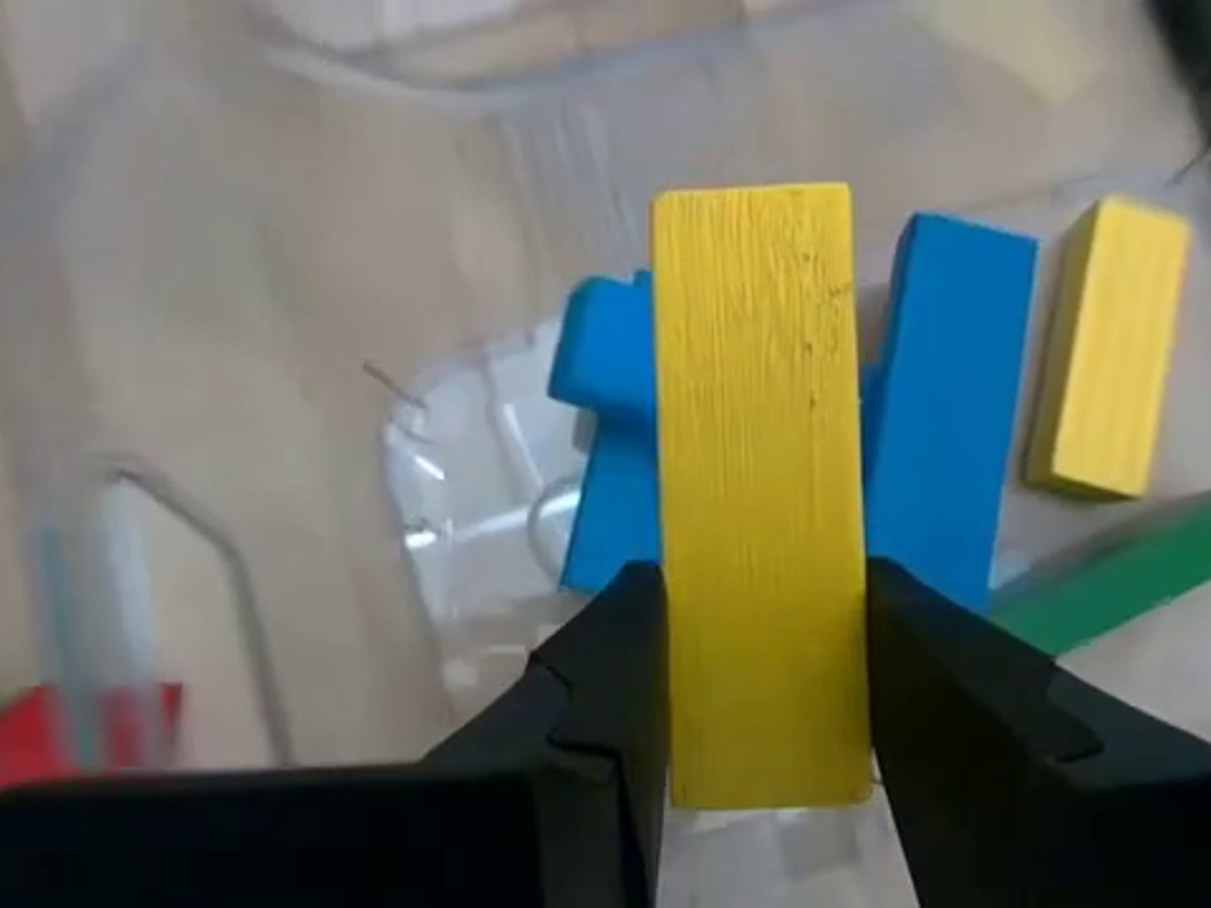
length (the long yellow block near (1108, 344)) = 0.075m.
